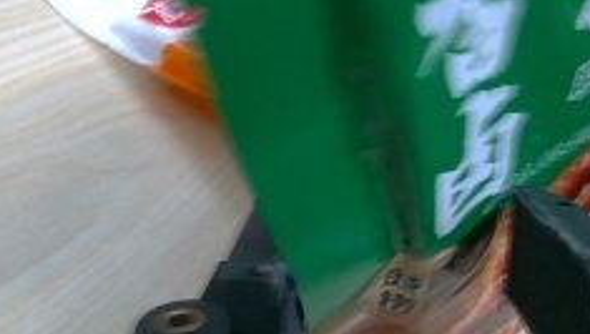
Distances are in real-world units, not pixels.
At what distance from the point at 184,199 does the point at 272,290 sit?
12.6 cm

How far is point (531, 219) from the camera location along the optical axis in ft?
0.284

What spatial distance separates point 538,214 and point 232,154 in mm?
142

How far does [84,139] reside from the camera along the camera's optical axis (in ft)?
0.643

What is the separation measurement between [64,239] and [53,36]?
0.296ft

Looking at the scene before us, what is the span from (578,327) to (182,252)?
132 millimetres

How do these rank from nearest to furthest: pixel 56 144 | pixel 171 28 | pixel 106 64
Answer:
1. pixel 56 144
2. pixel 106 64
3. pixel 171 28

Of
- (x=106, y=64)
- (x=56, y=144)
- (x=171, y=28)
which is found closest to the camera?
(x=56, y=144)

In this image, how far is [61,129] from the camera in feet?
0.643

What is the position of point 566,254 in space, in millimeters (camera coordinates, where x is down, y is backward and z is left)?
(13, -77, -41)

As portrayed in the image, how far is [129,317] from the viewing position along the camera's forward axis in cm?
16.2

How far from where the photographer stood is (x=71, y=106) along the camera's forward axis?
20.3 cm

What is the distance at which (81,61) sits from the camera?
0.715 feet

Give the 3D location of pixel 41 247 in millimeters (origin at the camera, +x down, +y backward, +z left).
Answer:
(24, -168, 73)

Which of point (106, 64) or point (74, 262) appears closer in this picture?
point (74, 262)

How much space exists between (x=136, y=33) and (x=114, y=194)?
82 mm

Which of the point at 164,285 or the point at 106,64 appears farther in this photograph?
the point at 106,64

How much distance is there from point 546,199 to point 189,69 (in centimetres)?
15.1

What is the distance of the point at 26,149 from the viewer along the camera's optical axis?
0.613 feet

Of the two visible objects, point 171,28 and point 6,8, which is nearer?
point 6,8

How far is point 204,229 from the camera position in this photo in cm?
18.8

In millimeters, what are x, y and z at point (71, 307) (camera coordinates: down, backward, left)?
(40, -159, 62)

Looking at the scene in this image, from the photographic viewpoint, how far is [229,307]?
7.3 centimetres
